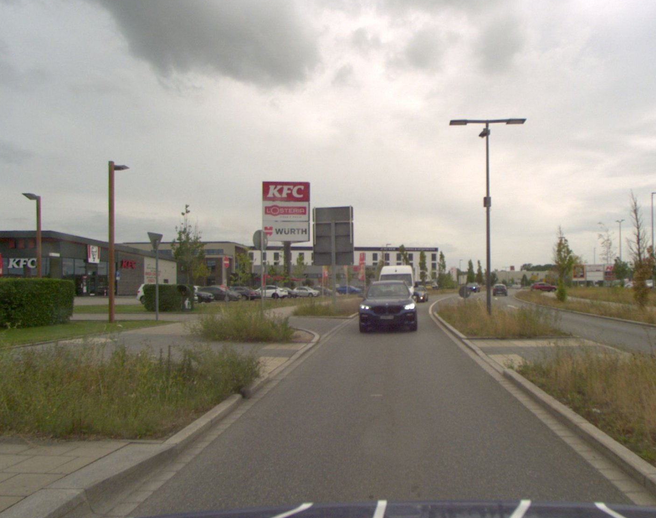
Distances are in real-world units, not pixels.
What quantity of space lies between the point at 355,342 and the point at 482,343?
3.61 metres

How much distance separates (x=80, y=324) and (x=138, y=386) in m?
13.4

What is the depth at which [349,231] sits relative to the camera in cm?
2562

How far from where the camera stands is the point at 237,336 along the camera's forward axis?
11.3 m

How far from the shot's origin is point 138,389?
532 centimetres

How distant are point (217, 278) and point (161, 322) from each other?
63.2 metres

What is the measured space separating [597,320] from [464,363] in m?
12.9

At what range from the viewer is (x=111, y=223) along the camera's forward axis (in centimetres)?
1669

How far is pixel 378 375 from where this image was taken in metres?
7.50

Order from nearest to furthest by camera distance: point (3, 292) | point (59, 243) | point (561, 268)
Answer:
point (3, 292) → point (561, 268) → point (59, 243)

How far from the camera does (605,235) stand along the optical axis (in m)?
35.5

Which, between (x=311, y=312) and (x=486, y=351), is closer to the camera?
(x=486, y=351)

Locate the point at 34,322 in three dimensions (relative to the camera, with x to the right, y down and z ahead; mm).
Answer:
(-8851, 2007, 14321)

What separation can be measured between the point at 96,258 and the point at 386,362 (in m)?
50.3

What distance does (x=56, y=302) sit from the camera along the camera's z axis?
15073mm

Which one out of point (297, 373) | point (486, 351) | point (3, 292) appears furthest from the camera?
point (3, 292)

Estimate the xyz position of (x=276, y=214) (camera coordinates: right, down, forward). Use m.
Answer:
(-8.25, -7.62, 76.87)

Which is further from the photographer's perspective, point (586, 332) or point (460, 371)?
point (586, 332)

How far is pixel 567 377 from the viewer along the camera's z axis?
5334 millimetres

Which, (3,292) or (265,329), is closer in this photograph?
(265,329)

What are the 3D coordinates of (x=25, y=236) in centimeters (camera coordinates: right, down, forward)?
(-2868, -192, 4582)

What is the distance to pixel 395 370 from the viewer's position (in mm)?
7835

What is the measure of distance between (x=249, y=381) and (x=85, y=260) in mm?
50613
